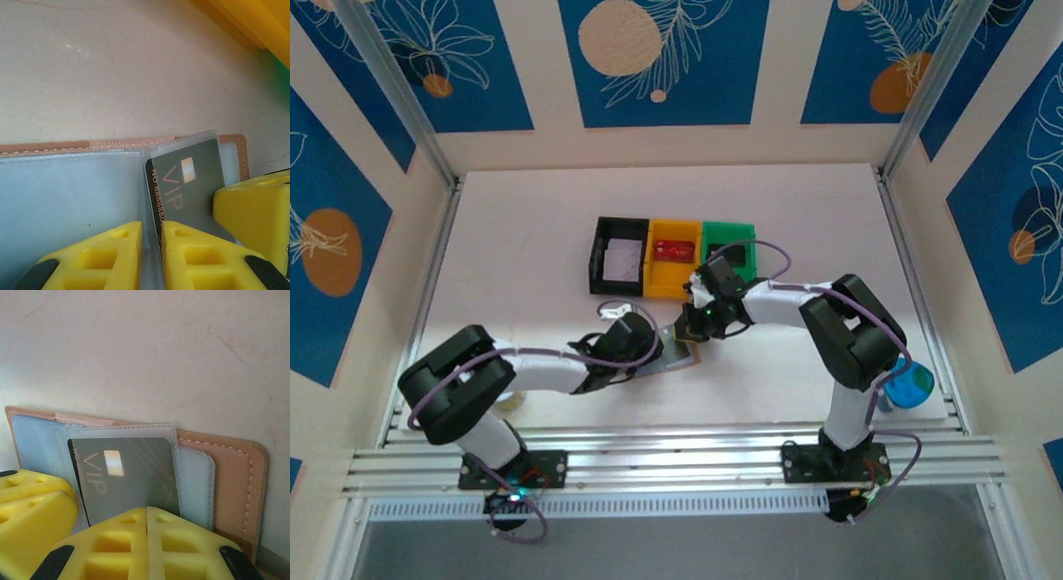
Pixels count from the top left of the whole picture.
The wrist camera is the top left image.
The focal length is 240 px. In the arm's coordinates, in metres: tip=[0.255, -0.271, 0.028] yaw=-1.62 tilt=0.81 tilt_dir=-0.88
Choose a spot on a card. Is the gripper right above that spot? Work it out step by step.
Card: pixel (186, 181)
Going straight down, the gripper lands at: (140, 228)
Error right in the image ≈ 0.025 m
Error up in the image ≈ 0.018 m
Image right, in the arm's axes = (cos(yaw), sin(yaw)) = (cos(-1.62), sin(-1.62)) = (-0.049, -0.999)
Image up, in the arm's axes = (-sin(yaw), cos(yaw)) = (0.999, -0.049)
Move = error right × image right + error up × image up = 0.025 × (-0.049, -0.999) + 0.018 × (0.999, -0.049) = (0.017, -0.026) m
New position = tip + move = (0.255, -0.271) + (0.017, -0.026) = (0.272, -0.297) m
Distance to move = √(0.017² + (-0.026)²) = 0.031 m
Lined up (within 0.02 m)? 0.031 ≥ 0.02, so no
